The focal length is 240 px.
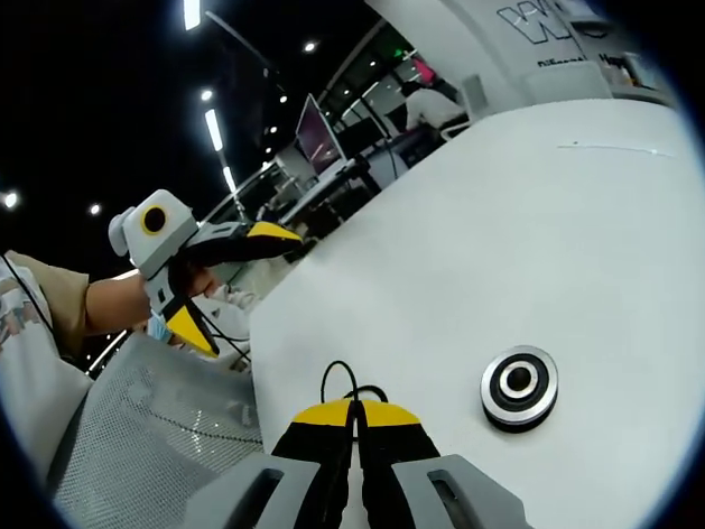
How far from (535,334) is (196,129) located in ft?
11.49

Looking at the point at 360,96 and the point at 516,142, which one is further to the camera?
the point at 360,96

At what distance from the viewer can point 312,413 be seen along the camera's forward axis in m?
0.08

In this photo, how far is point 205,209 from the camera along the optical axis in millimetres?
4077

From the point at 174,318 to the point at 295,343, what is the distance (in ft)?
0.55

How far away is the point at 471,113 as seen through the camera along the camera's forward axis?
1.33 metres

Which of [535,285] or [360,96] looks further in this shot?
[360,96]

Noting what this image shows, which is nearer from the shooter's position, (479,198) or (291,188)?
(479,198)

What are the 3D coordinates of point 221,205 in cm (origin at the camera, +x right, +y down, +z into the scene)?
(-261.7, -121.8, 412.9)

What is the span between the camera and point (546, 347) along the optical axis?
0.315ft

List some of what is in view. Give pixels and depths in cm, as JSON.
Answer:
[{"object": "wheel", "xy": [519, 387], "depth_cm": 7.9}]

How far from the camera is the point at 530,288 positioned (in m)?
0.13

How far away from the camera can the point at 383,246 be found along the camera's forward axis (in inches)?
13.31

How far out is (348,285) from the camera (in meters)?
0.31

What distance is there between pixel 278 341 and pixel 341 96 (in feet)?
14.70

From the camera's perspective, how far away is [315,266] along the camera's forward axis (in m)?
0.46

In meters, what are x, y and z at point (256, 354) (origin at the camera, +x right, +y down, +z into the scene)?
(-0.148, 0.135, 0.321)

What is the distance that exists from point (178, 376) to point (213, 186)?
461.1 centimetres
